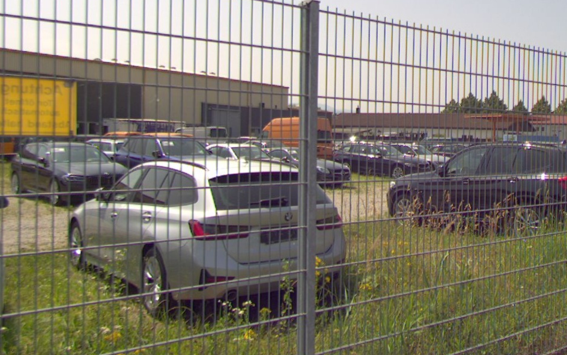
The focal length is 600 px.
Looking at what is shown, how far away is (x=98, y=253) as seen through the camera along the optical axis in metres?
8.68

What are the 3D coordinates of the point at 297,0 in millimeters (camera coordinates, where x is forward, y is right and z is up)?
(2738, 69, 784)

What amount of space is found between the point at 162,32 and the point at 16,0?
52 centimetres

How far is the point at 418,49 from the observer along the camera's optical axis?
124 inches

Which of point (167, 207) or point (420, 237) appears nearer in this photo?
point (167, 207)

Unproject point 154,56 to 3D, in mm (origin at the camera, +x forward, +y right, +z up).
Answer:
(2410, -494, 457)

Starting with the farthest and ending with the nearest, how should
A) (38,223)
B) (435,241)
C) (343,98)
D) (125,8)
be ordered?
(38,223) → (435,241) → (343,98) → (125,8)

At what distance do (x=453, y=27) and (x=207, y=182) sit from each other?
165 centimetres

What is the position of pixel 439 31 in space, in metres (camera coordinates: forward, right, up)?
(3.19, 0.87, 0.78)

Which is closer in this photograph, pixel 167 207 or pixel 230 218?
pixel 230 218

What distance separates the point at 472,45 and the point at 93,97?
2032 mm

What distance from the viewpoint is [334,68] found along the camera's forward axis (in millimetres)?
2766

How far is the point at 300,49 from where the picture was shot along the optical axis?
2.84 meters

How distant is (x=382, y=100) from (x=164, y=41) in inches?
44.8

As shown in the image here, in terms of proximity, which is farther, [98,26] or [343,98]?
[343,98]

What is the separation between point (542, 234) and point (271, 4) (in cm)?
515

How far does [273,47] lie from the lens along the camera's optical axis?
2655mm

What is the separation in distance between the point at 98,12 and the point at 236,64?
1.91 feet

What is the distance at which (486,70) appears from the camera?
3417mm

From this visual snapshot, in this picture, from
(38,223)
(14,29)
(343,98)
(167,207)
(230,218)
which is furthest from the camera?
(38,223)

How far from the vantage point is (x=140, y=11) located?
239cm

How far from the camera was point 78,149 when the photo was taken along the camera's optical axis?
232 centimetres

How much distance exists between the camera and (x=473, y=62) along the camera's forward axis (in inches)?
137
